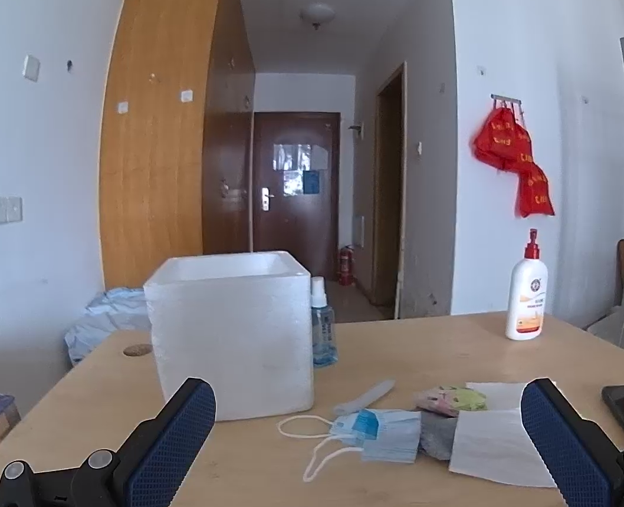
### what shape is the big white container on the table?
it's a box shape with an open top.

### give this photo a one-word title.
tabletop

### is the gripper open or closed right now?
the gripper is open, with its two fingers wide apart.

### State how much farther from the camera the spot at pixel (190, 23) is than the blue face mask at (387, 435). No need to be exact.
Approx. 132 centimeters.

### depth of the spot at pixel (358, 244)
No need to be exact.
Approx. 397 centimeters.

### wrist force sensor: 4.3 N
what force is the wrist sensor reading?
the wrist sensor is reading 4.3 N.

### Depth check: which is nearer the camera, the pump lotion bottle at (526, 298) or the white foam box at (236, 331)?
The white foam box.

